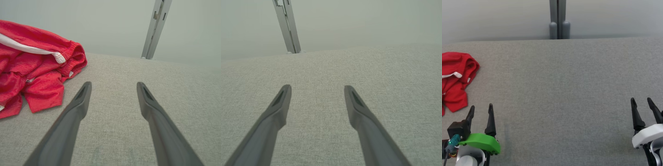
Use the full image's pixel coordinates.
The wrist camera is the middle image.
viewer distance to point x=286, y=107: 8.9 centimeters
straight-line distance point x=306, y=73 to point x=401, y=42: 59.4 centimeters
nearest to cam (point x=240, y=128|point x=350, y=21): point x=240, y=128
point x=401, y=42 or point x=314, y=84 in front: point x=314, y=84
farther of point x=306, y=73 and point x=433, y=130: point x=306, y=73
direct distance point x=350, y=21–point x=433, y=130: 55.3 centimeters
